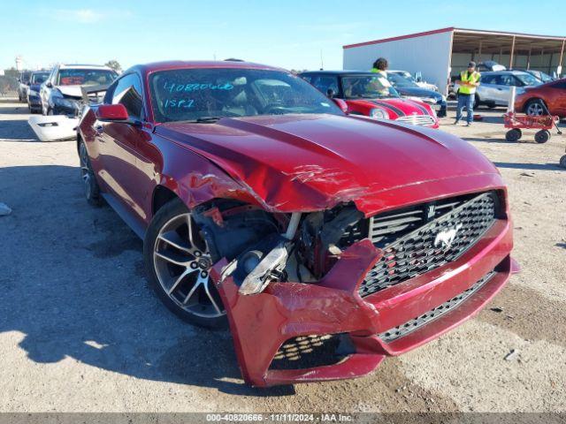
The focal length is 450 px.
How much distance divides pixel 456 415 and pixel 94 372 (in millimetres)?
1861

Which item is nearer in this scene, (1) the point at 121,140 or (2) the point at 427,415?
(2) the point at 427,415

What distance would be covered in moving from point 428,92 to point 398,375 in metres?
13.4

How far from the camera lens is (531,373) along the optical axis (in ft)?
7.92

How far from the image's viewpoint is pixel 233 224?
232cm

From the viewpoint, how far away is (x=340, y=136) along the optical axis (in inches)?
107

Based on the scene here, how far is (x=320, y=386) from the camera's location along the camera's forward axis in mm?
2342

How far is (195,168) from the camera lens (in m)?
2.47

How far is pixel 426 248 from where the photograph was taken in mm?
2227

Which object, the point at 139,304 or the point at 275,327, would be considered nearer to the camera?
the point at 275,327

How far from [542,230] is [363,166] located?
308 cm

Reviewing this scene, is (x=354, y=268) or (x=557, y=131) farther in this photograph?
(x=557, y=131)

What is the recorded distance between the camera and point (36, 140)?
10.7 m

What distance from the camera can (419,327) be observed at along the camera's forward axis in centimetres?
225

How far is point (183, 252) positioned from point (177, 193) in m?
0.45

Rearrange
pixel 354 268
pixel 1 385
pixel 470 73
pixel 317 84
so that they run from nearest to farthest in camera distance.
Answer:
pixel 354 268 → pixel 1 385 → pixel 317 84 → pixel 470 73

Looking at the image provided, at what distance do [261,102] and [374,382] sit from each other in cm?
233

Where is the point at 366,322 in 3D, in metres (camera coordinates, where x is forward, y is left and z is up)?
(1.94, -0.36, -0.48)

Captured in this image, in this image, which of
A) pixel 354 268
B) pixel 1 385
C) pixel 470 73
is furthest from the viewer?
pixel 470 73

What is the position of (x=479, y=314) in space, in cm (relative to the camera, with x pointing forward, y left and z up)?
(298, -130, -67)

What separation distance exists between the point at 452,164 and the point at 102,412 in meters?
2.17

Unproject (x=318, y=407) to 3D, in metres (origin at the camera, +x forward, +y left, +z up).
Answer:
(2.19, -0.17, -0.95)

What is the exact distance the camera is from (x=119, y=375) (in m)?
2.40
